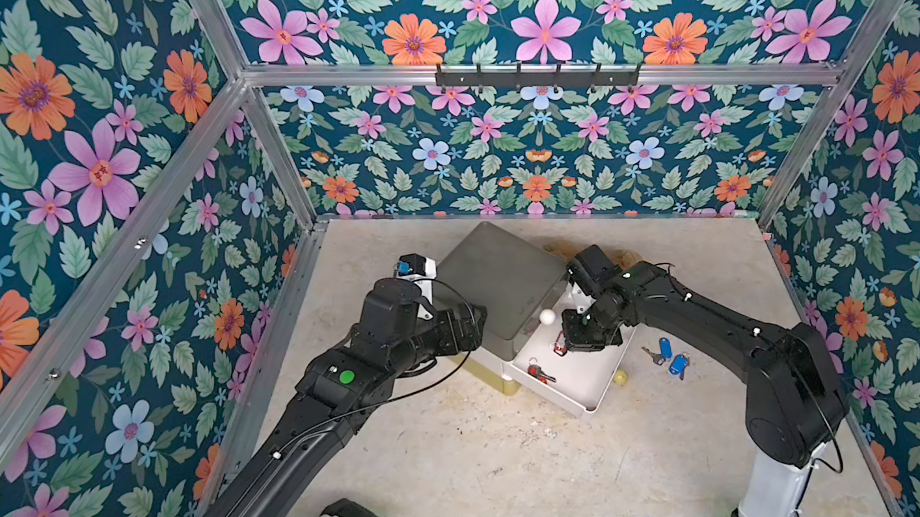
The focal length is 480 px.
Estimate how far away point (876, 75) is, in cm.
89.7
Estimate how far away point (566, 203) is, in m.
1.246
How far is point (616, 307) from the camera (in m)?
0.660
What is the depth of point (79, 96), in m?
0.625
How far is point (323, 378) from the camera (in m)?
0.511
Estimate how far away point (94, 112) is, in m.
0.647
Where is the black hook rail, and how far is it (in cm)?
(517, 77), 94.2 cm
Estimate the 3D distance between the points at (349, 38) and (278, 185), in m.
0.424
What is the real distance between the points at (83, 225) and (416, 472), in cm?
61.6
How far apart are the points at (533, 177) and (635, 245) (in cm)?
31.3
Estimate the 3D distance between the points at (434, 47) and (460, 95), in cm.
11.5
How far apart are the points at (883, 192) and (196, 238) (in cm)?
125.8
